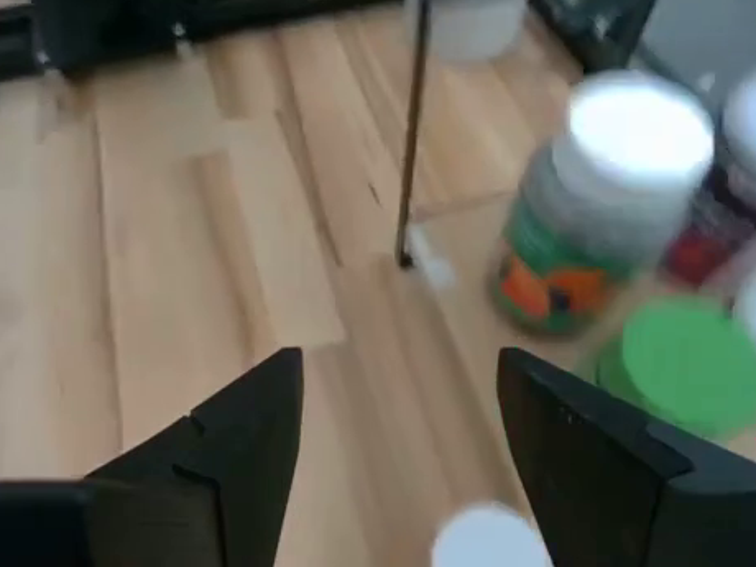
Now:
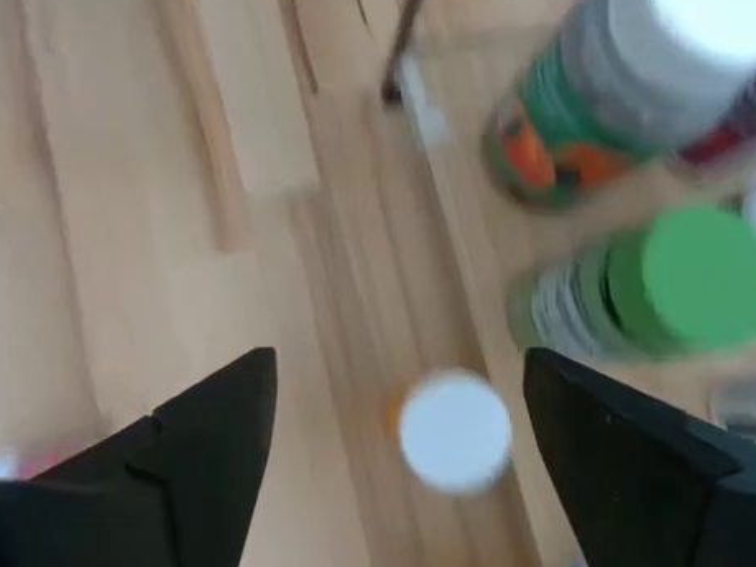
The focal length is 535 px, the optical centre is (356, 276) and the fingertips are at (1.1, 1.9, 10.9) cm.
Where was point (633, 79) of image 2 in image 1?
[590, 209]
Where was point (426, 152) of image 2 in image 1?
[438, 301]
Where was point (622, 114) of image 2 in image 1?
[590, 238]
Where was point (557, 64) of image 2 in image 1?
[526, 206]
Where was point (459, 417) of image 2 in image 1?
[491, 544]
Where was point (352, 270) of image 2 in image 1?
[380, 416]
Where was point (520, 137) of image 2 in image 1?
[512, 272]
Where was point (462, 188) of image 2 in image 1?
[473, 327]
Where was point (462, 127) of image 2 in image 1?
[468, 275]
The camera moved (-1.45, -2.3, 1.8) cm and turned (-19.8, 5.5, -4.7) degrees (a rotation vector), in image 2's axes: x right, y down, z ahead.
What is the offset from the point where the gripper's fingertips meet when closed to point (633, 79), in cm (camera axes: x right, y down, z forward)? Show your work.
In image 1: (590, 209)
Lens distortion: small
With the camera's turn undone = (590, 209) rotated by (19.8, -5.5, 4.7) degrees = (564, 31)
Parallax in x = 564 - 633 = -69 px
Pixels from centre = 564 - 356 = 208 px
Depth = (focal length * move right - pixels from centre * move ahead) / parallax = (535 * (-1.45) - 208 * 1.8) / (-69) = (-775.75 - 374.4) / (-69) = -1150.15 / (-69) = 16.7 cm
Right of the camera = (x - centre x) * depth / focal length = (633 - 356) * 16.7 / 535 = 8.6 cm
Down from the camera = (y - centre y) * depth / focal length = (79 - 276) * 16.7 / 535 = -6.1 cm
From the fingertips = (right, down, depth) - fingertips = (8.6, -6.1, 16.7) - (1.1, 1.9, 10.9) = (7.5, -8.0, 5.8) cm
Would the fingertips close on that exact spot? no
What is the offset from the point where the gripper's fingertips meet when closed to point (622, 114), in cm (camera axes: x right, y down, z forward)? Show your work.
In image 1: (590, 238)
Lens distortion: small
With the camera's turn undone = (590, 238) rotated by (19.8, -5.5, 4.7) degrees = (557, 64)
Parallax in x = 557 - 622 = -65 px
Pixels from centre = 557 - 356 = 201 px
Depth = (focal length * move right - pixels from centre * move ahead) / parallax = (535 * (-1.45) - 201 * 1.8) / (-65) = (-775.75 - 361.8) / (-65) = -1137.55 / (-65) = 17.5 cm
Right of the camera = (x - centre x) * depth / focal length = (622 - 356) * 17.5 / 535 = 8.7 cm
Down from the camera = (y - centre y) * depth / focal length = (114 - 276) * 17.5 / 535 = -5.3 cm
From the fingertips = (right, down, depth) - fingertips = (8.7, -5.3, 17.5) - (1.1, 1.9, 10.9) = (7.6, -7.2, 6.6) cm
Would the fingertips close on that exact spot? no
